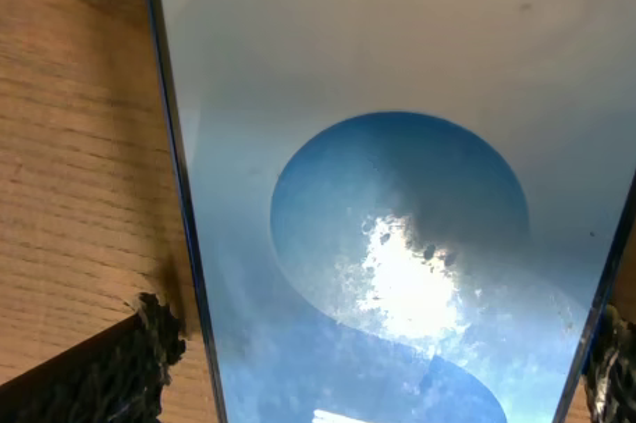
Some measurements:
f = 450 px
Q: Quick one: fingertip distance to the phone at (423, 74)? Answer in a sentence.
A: From the end effector fingertips to the phone at (423, 74) it is 56 mm.
